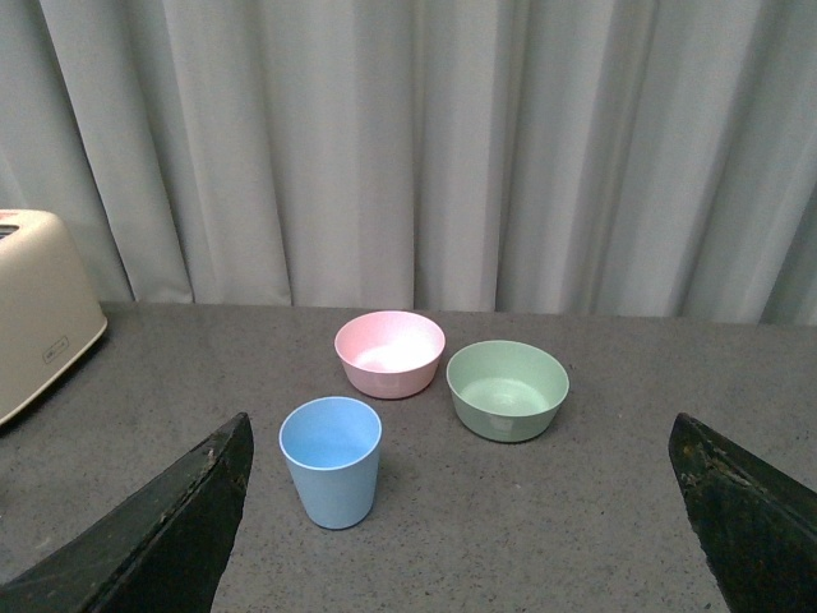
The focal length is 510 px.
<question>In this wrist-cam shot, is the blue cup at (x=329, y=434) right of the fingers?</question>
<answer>no</answer>
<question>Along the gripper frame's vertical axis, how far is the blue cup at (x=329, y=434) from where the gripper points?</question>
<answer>down by 23.2 cm</answer>
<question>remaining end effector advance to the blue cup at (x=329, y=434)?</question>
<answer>about 24.1 cm</answer>
